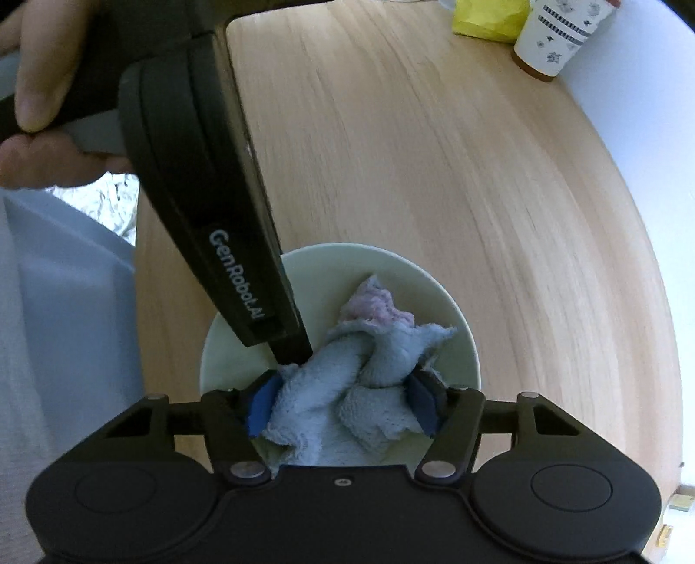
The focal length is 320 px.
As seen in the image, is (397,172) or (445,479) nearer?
(445,479)

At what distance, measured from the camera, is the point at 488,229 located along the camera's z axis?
25.0cm

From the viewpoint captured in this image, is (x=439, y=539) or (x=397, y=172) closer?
(x=439, y=539)

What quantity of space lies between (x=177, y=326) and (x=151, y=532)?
21.4 centimetres

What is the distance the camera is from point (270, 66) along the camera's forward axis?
291 mm

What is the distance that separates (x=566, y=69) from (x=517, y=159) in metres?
0.217

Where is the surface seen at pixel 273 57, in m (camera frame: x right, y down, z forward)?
(-0.076, -0.284, 0.295)

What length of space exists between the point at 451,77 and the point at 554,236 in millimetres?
215

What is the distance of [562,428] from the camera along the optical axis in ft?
0.225

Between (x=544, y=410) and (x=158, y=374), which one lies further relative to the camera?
(x=158, y=374)

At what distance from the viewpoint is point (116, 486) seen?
0.140ft

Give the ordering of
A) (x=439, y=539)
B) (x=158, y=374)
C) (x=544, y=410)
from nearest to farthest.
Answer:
(x=439, y=539) < (x=544, y=410) < (x=158, y=374)

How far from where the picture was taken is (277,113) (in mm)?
276

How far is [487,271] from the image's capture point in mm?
241

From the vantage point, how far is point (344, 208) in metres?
0.253

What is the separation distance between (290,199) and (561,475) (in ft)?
0.835

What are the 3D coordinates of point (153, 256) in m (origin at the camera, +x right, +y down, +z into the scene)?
(-0.152, -0.037, 0.236)

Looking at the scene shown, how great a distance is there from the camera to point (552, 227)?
0.842 ft

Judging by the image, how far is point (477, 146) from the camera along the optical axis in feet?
0.889

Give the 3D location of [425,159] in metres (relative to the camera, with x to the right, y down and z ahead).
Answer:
(0.078, -0.128, 0.265)

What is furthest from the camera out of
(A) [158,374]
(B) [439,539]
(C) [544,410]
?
(A) [158,374]

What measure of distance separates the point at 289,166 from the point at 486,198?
17.6cm

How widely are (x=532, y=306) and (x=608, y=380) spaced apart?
12.4 cm
